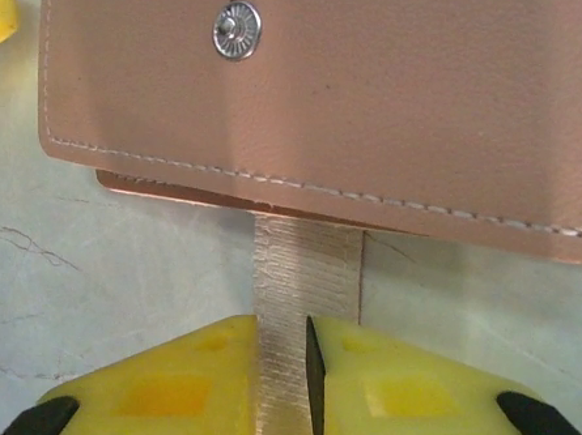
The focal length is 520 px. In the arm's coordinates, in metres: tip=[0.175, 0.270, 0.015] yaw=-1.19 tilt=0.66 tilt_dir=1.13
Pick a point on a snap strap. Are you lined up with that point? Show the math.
Snap strap: at (306, 272)
Where the gripper would land, going straight down: (296, 334)
Offset right in the picture ≈ 0.002 m
Offset up in the picture ≈ 0.012 m
Picture right, in the arm's axes = (cos(yaw), sin(yaw)) = (cos(-1.19), sin(-1.19)) = (0.372, -0.928)
Picture up, in the arm's axes = (-sin(yaw), cos(yaw)) = (0.928, 0.372)
Move = offset right * picture right + offset up * picture up = 0.002 * (0.372, -0.928) + 0.012 * (0.928, 0.372) = (0.012, 0.003) m
Target = tip + move = (0.175, 0.270) + (0.012, 0.003) = (0.187, 0.273) m
Length of the move = sqrt(0.012^2 + 0.003^2) = 0.012 m
Lined up (within 0.02 m)? 0.012 < 0.02, so yes
